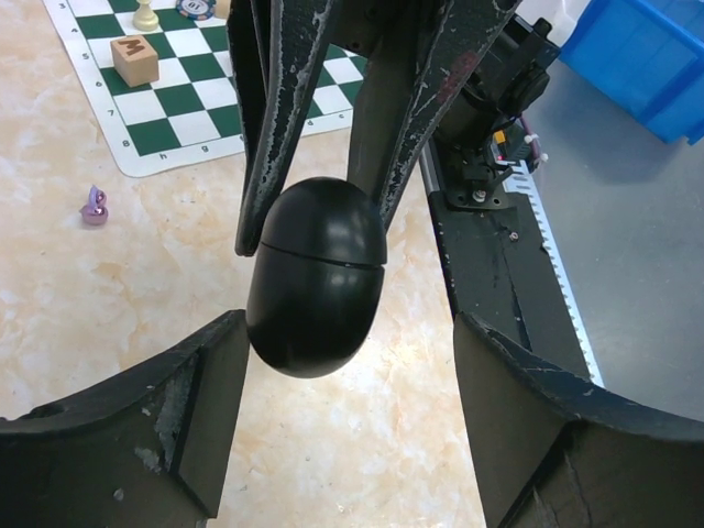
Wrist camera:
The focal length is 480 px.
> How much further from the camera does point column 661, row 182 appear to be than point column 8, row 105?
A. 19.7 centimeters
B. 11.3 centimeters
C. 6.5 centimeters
A
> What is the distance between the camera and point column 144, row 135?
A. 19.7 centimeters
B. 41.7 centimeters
B
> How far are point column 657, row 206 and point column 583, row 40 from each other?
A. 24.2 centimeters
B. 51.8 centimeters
A
